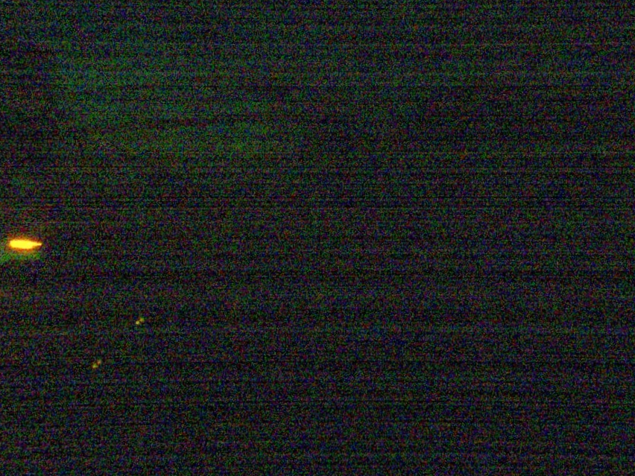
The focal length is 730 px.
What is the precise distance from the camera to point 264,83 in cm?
1641

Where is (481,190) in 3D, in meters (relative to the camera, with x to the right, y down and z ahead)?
(8.36, -2.31, 36.52)

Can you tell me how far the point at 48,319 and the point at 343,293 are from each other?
4.05 metres

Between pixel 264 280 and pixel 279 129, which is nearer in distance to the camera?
pixel 264 280

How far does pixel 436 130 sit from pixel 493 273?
23378 millimetres

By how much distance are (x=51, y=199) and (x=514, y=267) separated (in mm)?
7784

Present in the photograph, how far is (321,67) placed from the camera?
15.4m

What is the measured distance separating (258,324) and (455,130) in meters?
28.4

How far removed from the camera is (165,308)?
9821 mm

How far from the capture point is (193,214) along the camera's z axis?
53.1 ft

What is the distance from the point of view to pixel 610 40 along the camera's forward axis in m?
12.0

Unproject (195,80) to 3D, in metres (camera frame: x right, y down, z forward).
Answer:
(-2.88, -3.63, 17.47)

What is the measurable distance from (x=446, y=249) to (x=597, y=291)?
9.37 feet

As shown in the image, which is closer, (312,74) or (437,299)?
(437,299)

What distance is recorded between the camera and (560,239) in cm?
1166

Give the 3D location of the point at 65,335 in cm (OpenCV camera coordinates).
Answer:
(-262, 97, 795)

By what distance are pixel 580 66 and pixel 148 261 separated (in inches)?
385

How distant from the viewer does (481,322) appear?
8333 mm

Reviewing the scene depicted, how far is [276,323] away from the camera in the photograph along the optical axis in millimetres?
8539

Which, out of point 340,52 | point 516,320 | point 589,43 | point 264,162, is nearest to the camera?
point 516,320

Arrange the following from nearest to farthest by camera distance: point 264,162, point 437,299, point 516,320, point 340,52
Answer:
point 516,320 < point 437,299 < point 340,52 < point 264,162

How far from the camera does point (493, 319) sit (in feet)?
27.9

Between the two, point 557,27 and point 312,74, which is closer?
point 557,27
